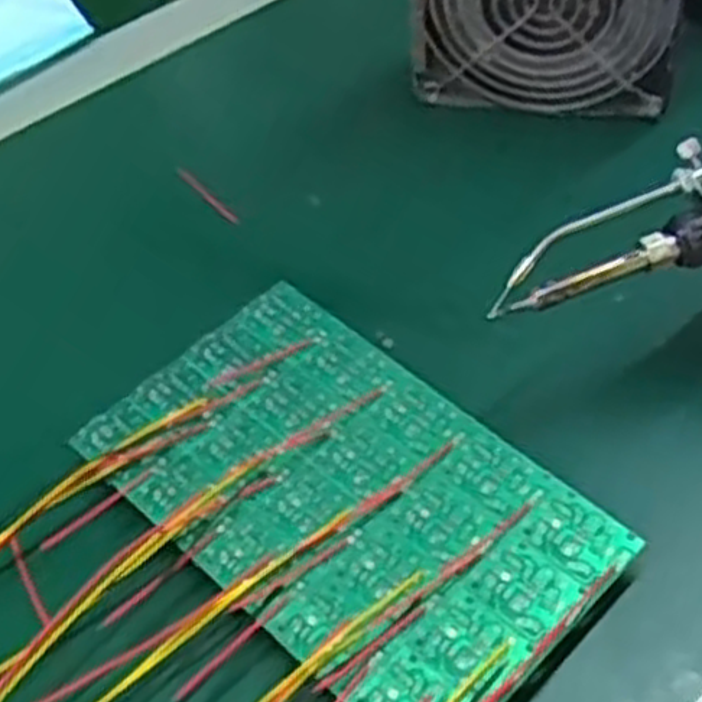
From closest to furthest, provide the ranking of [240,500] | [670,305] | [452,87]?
[240,500] → [670,305] → [452,87]

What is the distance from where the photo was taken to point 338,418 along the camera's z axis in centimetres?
39.9

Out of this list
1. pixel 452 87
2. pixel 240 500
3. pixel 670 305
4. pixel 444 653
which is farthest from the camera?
pixel 452 87

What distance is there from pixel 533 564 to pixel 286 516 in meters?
0.08

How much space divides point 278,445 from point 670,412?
0.14 metres

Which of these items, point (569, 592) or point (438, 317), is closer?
point (569, 592)

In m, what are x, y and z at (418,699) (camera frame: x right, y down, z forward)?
(0.020, 0.102, 0.330)

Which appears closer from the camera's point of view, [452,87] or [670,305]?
[670,305]

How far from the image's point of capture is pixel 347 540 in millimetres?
365

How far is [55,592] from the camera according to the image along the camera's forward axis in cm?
37.7

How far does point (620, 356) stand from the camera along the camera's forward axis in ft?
1.39

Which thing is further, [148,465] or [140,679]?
[148,465]

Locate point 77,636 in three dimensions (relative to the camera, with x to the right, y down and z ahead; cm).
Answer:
(-8.6, 9.0, 36.1)

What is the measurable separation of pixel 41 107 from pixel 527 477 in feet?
1.08

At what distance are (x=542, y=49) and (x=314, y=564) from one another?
0.26 meters

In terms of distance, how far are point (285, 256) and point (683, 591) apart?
216mm

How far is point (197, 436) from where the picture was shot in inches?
15.67

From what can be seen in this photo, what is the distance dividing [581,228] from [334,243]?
0.13 meters

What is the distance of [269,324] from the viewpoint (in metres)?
0.43

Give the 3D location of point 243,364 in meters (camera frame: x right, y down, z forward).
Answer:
(-0.040, 0.005, 0.418)

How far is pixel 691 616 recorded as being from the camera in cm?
35.2

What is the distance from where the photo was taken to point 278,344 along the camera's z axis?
1.381 feet

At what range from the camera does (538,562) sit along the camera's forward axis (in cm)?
35.5
